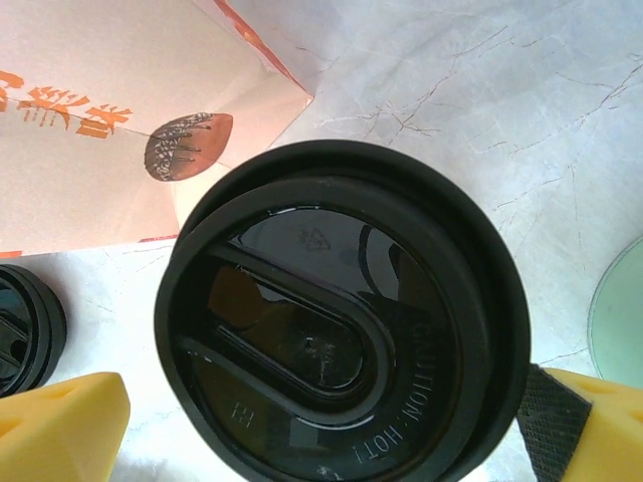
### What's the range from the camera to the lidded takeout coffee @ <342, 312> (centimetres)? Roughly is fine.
9 cm

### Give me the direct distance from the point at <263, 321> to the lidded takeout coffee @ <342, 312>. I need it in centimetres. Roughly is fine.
2 cm

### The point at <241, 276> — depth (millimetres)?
95 mm

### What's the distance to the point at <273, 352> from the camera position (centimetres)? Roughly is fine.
9 cm

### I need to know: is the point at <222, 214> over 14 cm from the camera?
No

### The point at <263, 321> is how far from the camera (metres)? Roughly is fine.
0.09 m

